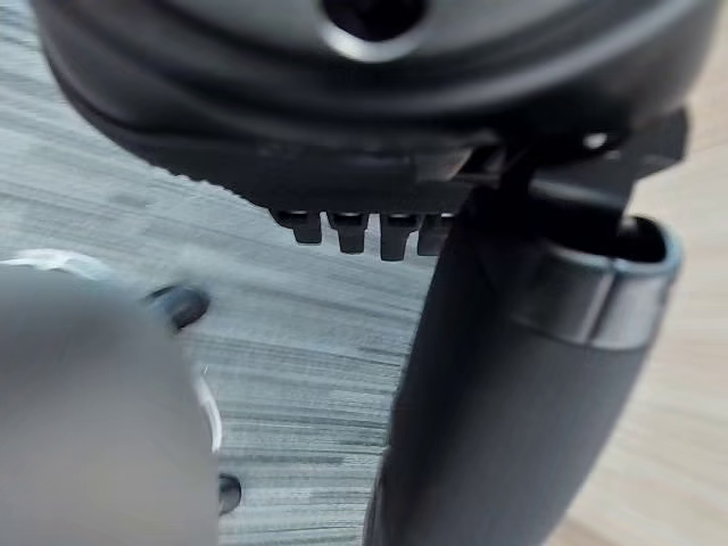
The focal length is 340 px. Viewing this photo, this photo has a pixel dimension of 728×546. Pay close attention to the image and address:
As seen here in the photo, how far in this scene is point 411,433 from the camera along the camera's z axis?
0.220ft

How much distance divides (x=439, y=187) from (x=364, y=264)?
2.089ft

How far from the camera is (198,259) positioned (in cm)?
55.8

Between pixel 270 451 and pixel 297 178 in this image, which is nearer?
pixel 297 178

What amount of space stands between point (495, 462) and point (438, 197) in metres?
0.05

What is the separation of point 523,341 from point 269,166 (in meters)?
0.05

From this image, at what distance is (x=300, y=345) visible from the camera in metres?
0.64

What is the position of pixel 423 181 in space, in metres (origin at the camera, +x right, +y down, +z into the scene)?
(0.008, -0.020, 0.063)

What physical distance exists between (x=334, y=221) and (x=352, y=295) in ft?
1.85

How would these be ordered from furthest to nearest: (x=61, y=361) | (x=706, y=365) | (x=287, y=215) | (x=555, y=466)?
1. (x=706, y=365)
2. (x=61, y=361)
3. (x=287, y=215)
4. (x=555, y=466)

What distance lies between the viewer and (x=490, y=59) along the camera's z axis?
39 mm

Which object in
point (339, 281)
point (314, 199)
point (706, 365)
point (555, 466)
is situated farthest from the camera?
point (339, 281)

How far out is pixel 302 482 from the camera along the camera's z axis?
0.63 metres

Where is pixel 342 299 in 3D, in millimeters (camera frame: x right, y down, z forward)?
(-71, 18, 677)

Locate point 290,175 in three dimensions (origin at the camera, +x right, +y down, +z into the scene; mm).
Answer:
(-16, -21, 63)

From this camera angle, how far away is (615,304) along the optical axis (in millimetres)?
44

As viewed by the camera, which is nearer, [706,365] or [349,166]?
[349,166]

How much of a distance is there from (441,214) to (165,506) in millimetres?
177

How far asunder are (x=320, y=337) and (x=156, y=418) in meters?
0.49

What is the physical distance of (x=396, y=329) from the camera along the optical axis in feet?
2.41

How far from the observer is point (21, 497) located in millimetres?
107

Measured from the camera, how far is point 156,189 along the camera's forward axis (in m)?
0.53

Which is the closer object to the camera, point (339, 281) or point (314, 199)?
point (314, 199)
